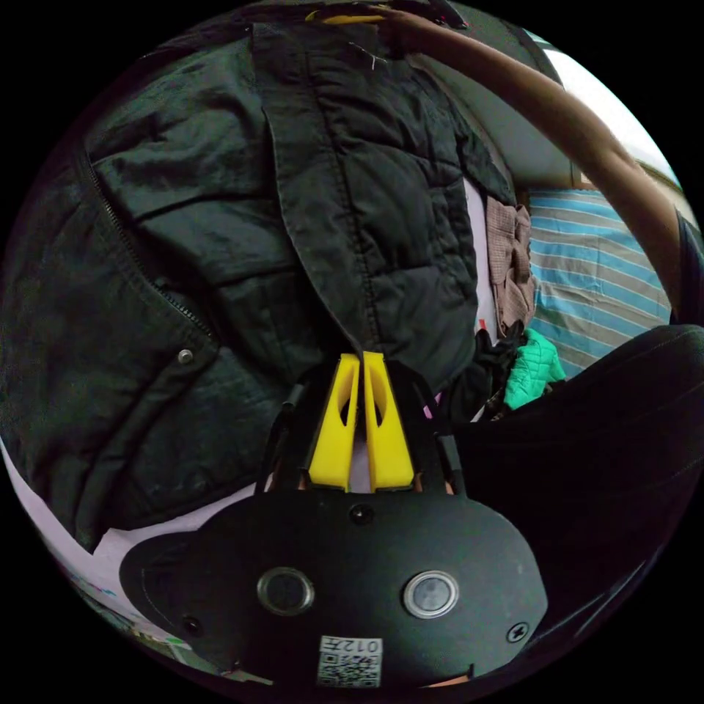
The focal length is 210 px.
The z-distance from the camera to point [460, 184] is 185 mm.
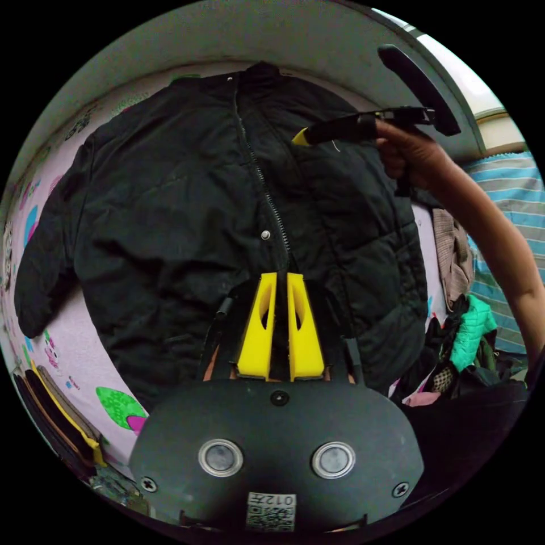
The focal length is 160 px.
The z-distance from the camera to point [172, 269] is 135 mm.
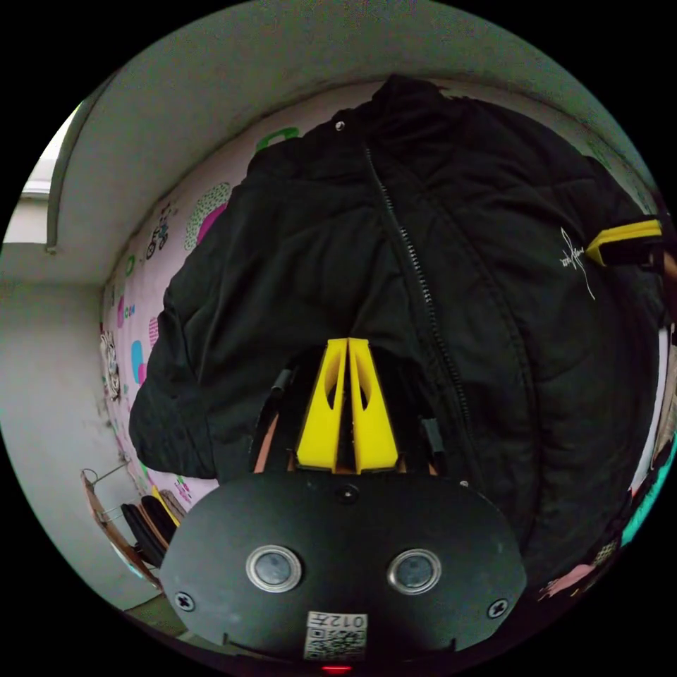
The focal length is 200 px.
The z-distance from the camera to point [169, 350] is 189 mm.
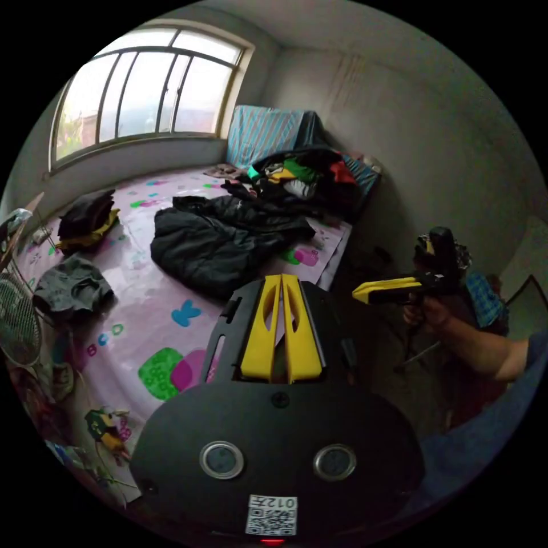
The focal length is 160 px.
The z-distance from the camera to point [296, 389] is 50 mm.
